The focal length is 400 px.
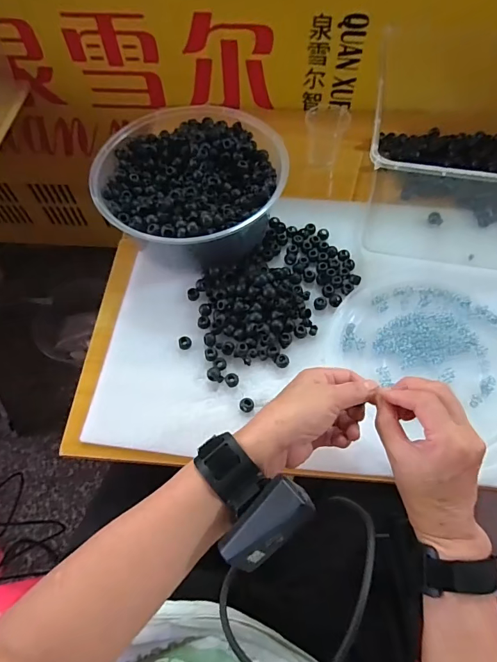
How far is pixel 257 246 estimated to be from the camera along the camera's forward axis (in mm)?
567

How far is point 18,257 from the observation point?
1.45 meters

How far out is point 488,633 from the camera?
301 mm

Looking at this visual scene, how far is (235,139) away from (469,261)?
365 millimetres

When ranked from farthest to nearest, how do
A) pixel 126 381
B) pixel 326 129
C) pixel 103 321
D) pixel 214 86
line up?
pixel 214 86 > pixel 326 129 > pixel 103 321 > pixel 126 381

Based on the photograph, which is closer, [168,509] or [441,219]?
[168,509]

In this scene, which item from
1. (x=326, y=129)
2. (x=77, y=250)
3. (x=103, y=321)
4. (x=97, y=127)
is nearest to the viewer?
(x=103, y=321)

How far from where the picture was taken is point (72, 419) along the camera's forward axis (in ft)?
1.58

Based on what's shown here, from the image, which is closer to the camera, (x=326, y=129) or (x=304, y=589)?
(x=304, y=589)

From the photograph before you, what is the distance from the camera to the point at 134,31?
678mm

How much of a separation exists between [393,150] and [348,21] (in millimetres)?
202

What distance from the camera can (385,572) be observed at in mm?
411

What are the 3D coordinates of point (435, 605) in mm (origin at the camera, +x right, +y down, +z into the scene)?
(151, 221, 317)

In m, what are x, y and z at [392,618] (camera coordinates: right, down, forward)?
(0.147, 0.293, 0.400)

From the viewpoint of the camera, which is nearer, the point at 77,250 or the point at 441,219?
the point at 441,219

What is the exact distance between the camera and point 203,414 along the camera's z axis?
0.48m

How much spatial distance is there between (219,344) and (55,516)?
2.715 ft

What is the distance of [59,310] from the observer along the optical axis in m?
1.28

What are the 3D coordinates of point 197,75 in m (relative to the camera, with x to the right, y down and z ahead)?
(-0.089, -0.446, 0.724)

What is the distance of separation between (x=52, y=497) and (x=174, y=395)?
0.78 m

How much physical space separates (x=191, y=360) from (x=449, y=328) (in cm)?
32.6

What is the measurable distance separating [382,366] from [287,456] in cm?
20.2

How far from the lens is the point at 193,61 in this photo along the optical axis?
70.5 centimetres
